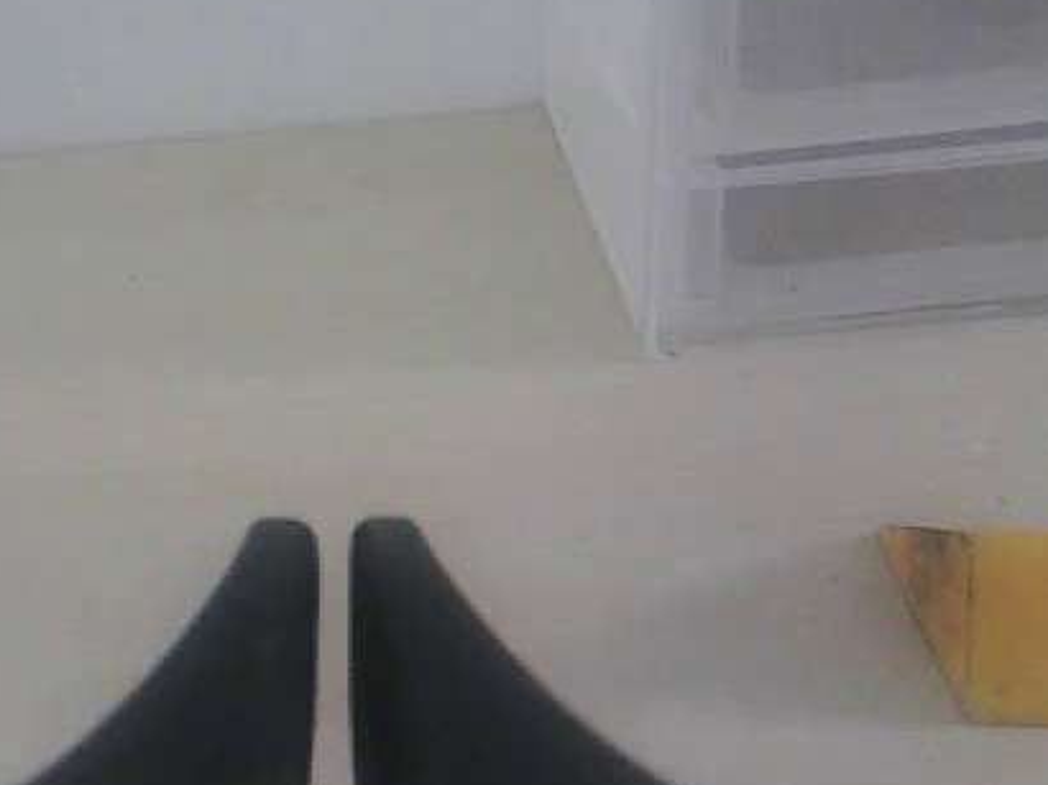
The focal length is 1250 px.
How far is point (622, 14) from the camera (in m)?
0.460
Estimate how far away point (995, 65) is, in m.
0.423
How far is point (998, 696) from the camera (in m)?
0.318
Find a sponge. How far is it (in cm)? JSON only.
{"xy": [1013, 622], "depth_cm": 31.2}
